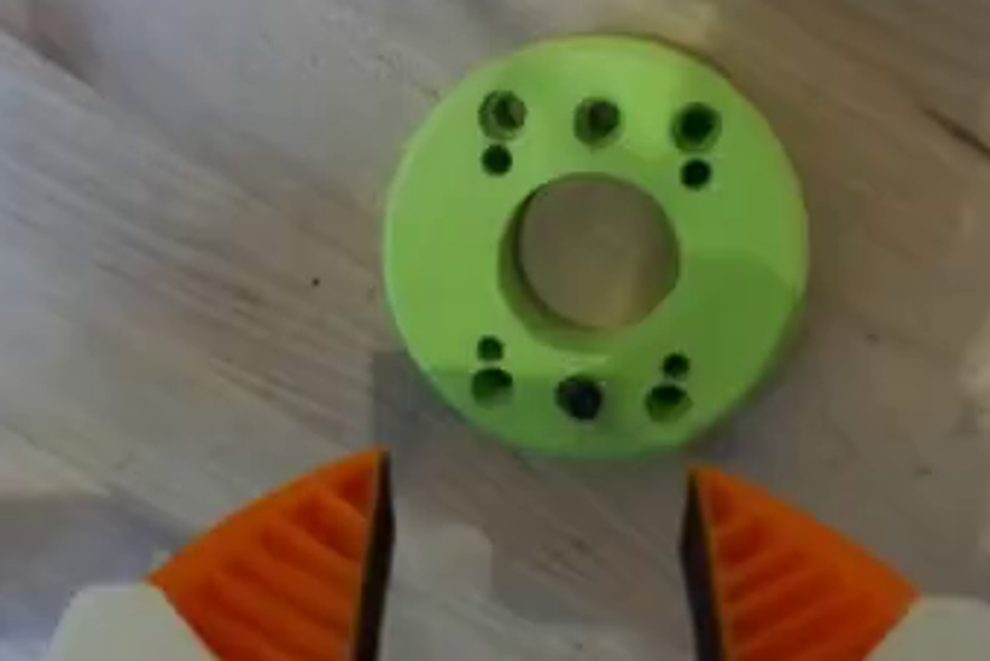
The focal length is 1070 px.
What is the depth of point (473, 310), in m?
0.23
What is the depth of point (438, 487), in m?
0.27
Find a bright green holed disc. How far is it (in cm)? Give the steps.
Position in the image: (612, 109)
Edge pixels: (385, 247), (805, 247)
Apparent size = 805 - 385 = 420 px
Physical size ≈ 8.6 cm
Distance = focal length · physical size / apparent size = 1070 · 8.6 / 420 = 21.9 cm
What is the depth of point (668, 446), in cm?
25.2
